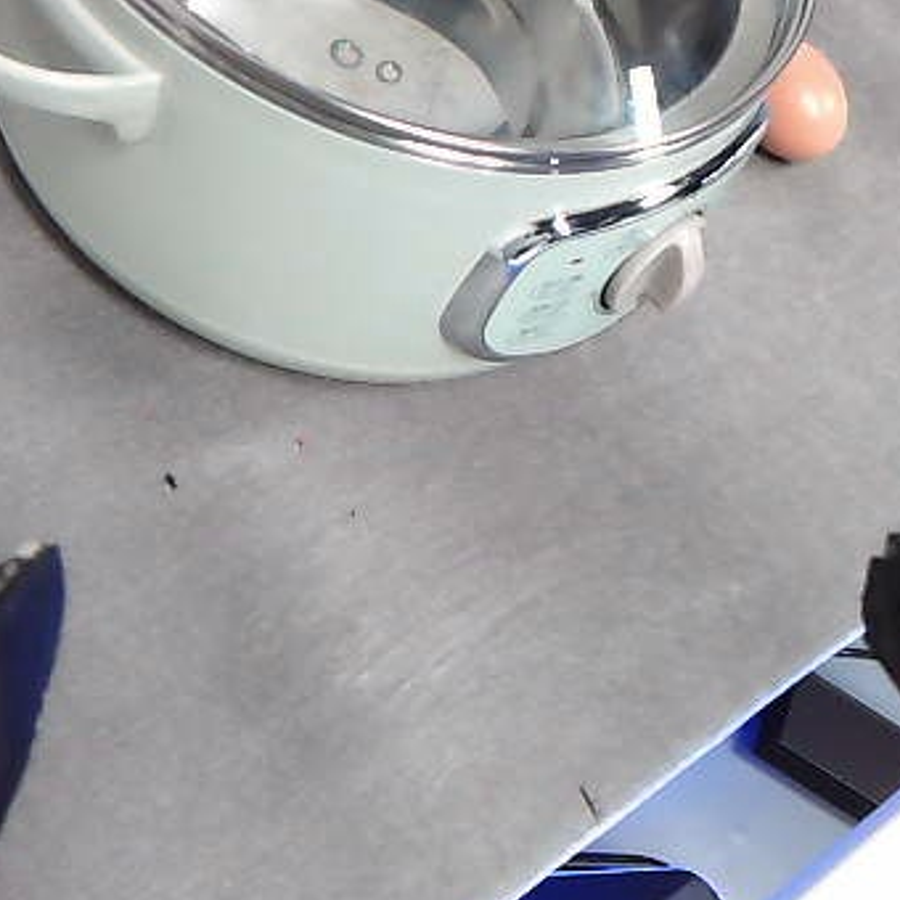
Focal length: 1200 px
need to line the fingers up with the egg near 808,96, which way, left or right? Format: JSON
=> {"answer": "right"}
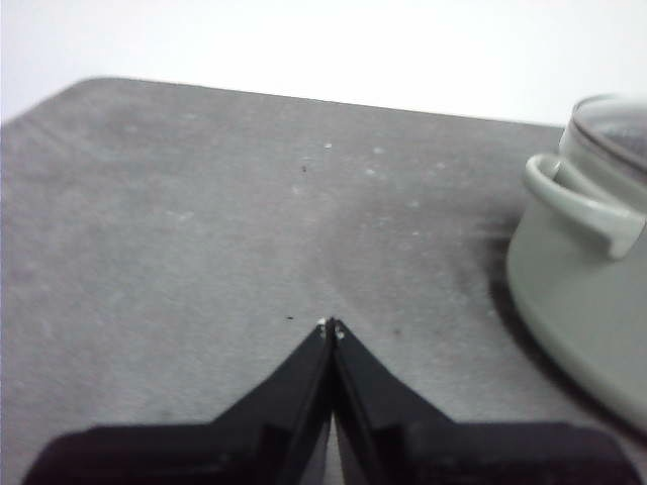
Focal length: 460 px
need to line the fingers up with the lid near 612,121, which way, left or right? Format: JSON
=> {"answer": "right"}
